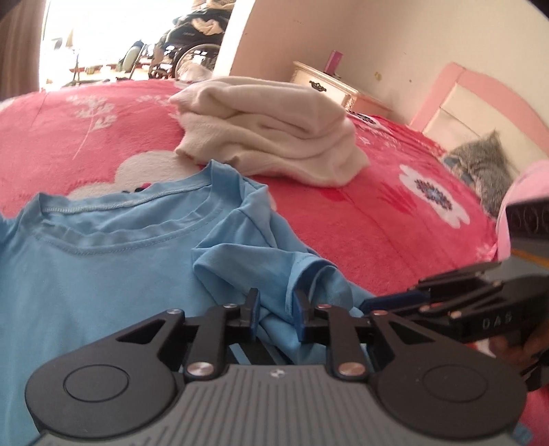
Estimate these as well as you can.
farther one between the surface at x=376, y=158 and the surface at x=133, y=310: surface at x=376, y=158
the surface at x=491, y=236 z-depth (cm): 53.5
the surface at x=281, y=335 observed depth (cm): 15.2
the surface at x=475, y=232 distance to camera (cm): 50.5
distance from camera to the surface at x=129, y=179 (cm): 23.8
